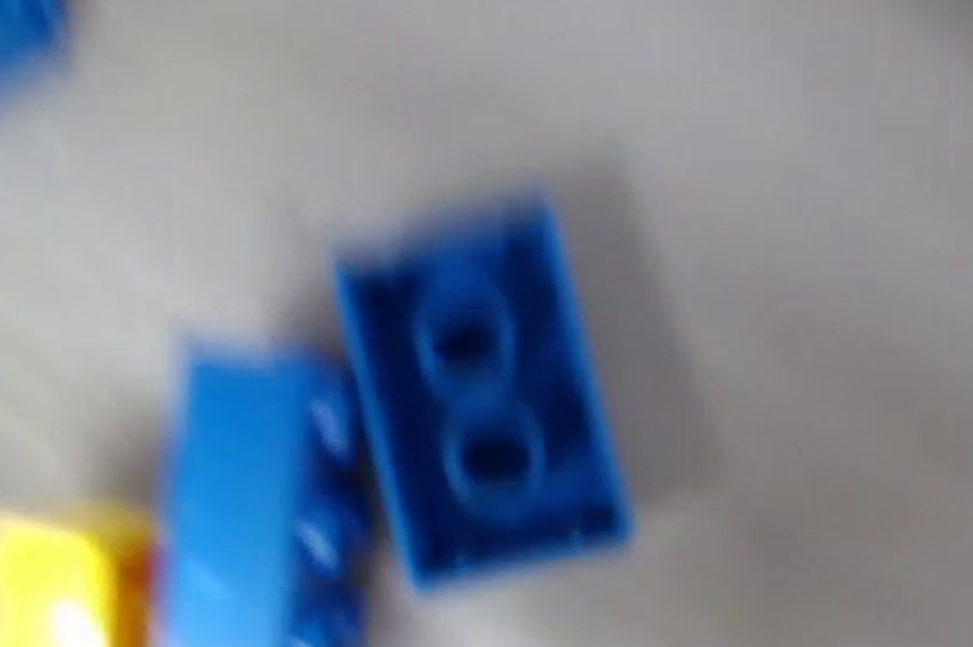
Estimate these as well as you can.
> gripper aperture needed for the blue brick @ x=465, y=338?
Roughly 32 mm
> how long the blue brick @ x=465, y=338 in real life
Roughly 47 mm
> For this image, determine the depth of the yellow brick @ x=68, y=581.
Roughly 121 mm
> how far the blue brick @ x=465, y=338 from the yellow brick @ x=68, y=581
Roughly 70 mm
